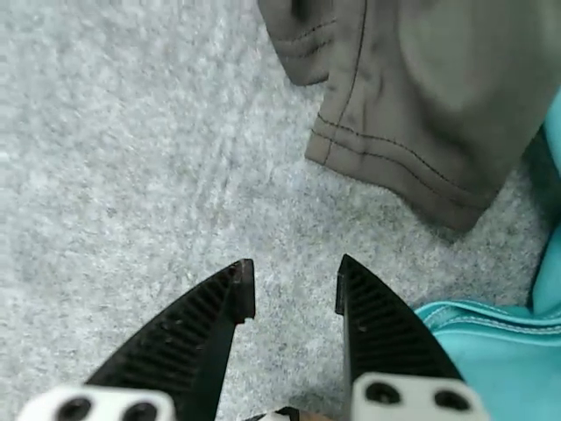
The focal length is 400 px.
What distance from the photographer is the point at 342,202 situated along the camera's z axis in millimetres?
164

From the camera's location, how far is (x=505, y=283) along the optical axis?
0.168m

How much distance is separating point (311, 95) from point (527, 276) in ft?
0.383

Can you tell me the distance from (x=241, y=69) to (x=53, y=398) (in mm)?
123

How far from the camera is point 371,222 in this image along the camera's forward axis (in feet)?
0.540

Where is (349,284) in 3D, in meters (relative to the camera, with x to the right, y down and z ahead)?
(0.022, 0.023, 0.113)

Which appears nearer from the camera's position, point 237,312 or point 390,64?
point 237,312

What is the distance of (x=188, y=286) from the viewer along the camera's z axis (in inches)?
6.93

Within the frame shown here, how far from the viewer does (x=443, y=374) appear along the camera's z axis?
3.19 inches

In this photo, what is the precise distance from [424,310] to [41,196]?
17.0 centimetres

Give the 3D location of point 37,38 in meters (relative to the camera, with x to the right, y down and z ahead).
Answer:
(-0.093, -0.067, 0.159)

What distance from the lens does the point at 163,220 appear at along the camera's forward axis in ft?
0.558

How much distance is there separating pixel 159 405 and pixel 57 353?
0.147 metres

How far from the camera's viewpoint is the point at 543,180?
0.157m

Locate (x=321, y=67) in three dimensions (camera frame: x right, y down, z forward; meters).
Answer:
(0.019, -0.052, 0.151)

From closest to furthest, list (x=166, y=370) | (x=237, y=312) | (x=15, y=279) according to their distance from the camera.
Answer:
1. (x=166, y=370)
2. (x=237, y=312)
3. (x=15, y=279)

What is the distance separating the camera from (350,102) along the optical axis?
15.3 centimetres

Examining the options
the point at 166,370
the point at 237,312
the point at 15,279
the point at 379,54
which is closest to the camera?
the point at 166,370

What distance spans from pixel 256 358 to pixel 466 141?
0.126 m

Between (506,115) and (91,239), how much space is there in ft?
0.558

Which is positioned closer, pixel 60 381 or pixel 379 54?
pixel 379 54

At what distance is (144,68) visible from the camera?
0.157 meters

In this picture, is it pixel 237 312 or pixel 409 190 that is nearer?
pixel 237 312
